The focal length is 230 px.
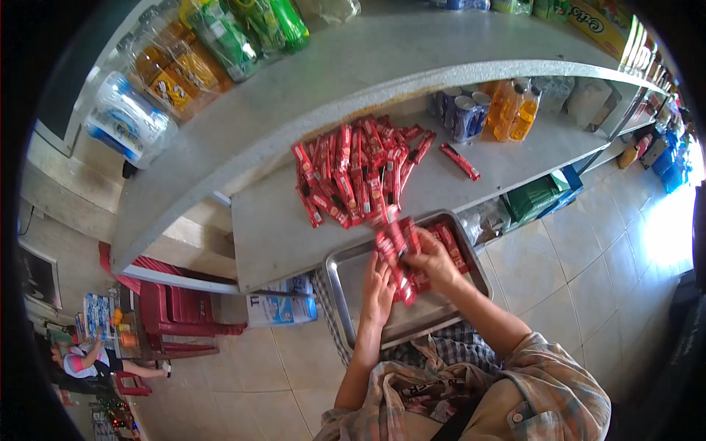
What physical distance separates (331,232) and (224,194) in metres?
0.437

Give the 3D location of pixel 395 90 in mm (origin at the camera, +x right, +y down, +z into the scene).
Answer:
(27, -127, 167)

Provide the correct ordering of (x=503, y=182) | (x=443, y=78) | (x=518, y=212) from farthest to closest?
(x=518, y=212)
(x=503, y=182)
(x=443, y=78)

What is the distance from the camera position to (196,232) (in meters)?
0.721

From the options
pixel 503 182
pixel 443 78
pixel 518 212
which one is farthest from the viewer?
pixel 518 212

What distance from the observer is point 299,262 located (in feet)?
1.897

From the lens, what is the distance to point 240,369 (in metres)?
1.048

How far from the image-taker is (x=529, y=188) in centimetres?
66.3

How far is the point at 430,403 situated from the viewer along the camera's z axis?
247mm

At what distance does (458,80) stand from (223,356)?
1.651 meters

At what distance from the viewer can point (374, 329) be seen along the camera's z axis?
1.334 feet

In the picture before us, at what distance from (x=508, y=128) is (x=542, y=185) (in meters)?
0.342

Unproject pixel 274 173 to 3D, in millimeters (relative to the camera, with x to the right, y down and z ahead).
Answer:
(-289, -202, 667)

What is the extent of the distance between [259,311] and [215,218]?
1.527 ft

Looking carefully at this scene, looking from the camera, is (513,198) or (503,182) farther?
(513,198)

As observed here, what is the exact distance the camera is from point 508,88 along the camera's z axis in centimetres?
40.1

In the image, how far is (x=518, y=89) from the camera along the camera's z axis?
1.182 feet

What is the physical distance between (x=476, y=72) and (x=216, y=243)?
1.087m

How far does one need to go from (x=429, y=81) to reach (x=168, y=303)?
1110 mm

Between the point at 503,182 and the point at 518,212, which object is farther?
the point at 518,212

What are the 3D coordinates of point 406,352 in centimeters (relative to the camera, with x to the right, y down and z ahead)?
(9.1, 25.4, 44.0)

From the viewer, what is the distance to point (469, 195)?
0.534m
